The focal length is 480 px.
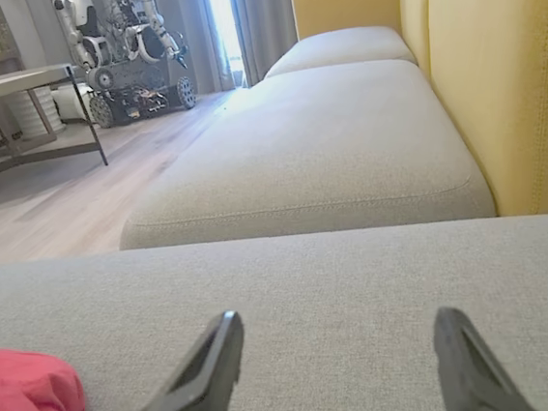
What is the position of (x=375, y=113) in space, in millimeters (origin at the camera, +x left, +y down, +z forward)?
(-200, -178, 956)

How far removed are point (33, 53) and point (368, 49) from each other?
9.400ft

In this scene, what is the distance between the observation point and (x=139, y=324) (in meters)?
0.379

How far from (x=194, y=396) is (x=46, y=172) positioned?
109.57 inches

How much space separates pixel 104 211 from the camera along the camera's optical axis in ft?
6.190

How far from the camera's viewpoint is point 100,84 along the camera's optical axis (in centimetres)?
348.9

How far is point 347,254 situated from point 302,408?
0.188m

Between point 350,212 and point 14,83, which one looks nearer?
point 350,212

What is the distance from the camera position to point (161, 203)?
2.495ft

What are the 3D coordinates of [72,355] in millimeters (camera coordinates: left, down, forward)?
(151, 113, 361)

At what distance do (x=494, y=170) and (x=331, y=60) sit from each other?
1288 millimetres

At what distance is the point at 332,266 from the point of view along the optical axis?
0.407 m

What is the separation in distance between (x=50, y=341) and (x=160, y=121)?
3053 mm

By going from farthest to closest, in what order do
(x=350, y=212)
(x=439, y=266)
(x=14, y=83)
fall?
(x=14, y=83) > (x=350, y=212) > (x=439, y=266)

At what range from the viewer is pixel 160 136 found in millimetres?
2894

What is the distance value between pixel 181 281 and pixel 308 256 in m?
0.118

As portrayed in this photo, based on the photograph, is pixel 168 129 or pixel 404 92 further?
pixel 168 129

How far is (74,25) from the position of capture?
144.98 inches

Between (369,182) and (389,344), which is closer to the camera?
(389,344)

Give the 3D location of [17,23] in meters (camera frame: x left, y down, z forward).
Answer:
(1.770, -1.243, 3.750)

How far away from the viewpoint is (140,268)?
19.45 inches

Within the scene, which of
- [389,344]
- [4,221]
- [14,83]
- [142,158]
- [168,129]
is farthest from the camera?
[168,129]

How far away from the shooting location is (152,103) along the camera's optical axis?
11.478 ft
